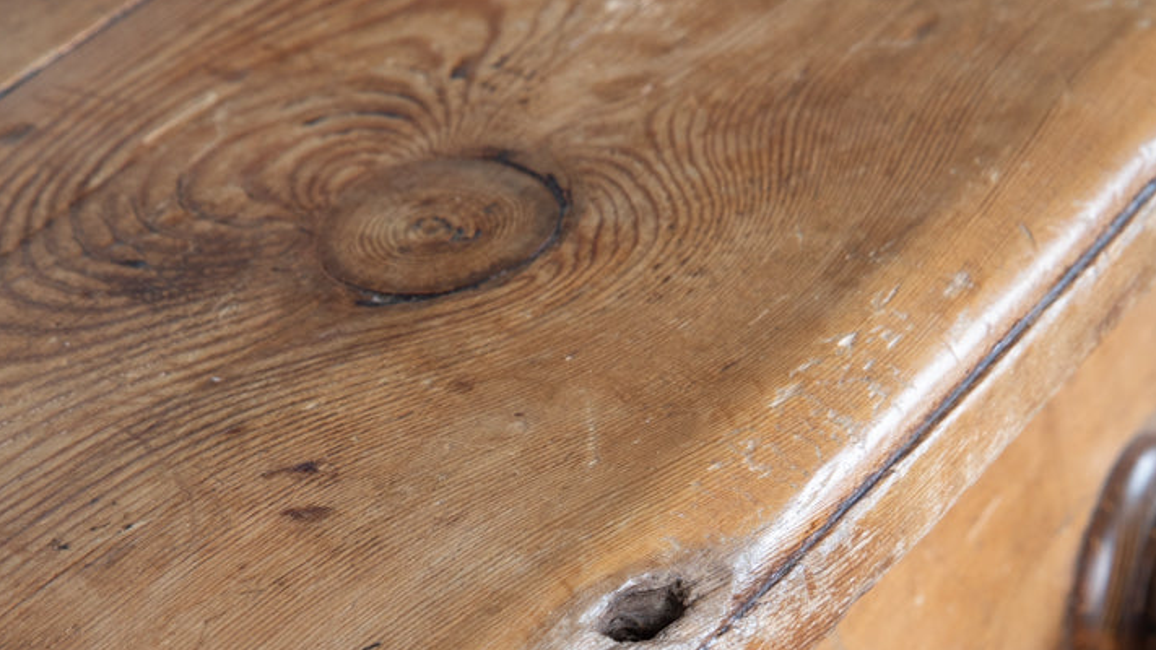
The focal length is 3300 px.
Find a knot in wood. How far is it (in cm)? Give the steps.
Position in the image: (438, 226)
Opposite edges: (322, 252), (563, 202)
Size in pixels = sqrt((563 - 322)^2 + (252 - 202)^2) = 246 px
True size: about 3.5 cm
Depth = focal length * true size / size in pixels = 3300 * 3.5 / 246 = 47.0 cm
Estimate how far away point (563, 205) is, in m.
0.473
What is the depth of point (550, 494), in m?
0.423
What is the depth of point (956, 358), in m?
0.440
